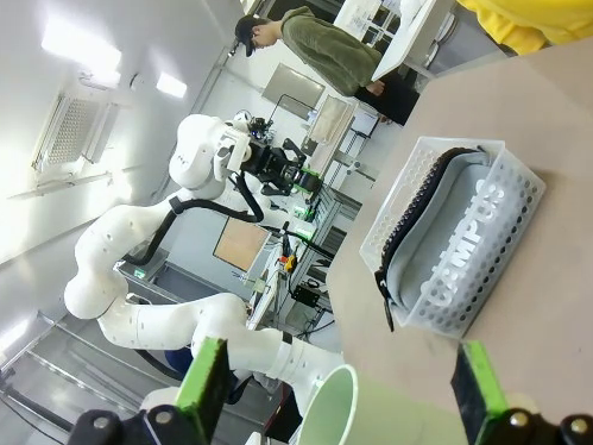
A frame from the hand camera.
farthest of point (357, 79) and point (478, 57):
point (478, 57)
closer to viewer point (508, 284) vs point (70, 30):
point (508, 284)
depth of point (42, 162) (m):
2.49
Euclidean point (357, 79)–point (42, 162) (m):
2.05
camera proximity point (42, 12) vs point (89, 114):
point (42, 12)
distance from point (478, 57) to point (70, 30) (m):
2.89
